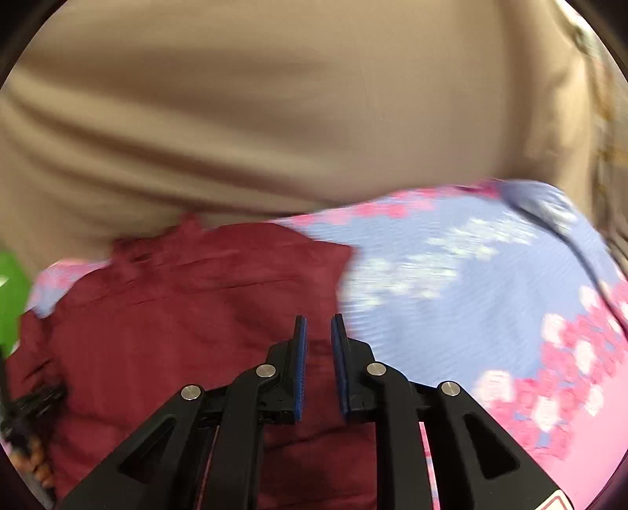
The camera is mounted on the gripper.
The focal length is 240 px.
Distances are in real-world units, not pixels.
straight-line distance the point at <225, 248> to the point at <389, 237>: 18.0 cm
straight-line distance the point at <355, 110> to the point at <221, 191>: 20.2 cm
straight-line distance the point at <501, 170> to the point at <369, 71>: 28.7 cm
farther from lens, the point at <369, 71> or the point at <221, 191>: the point at <221, 191>
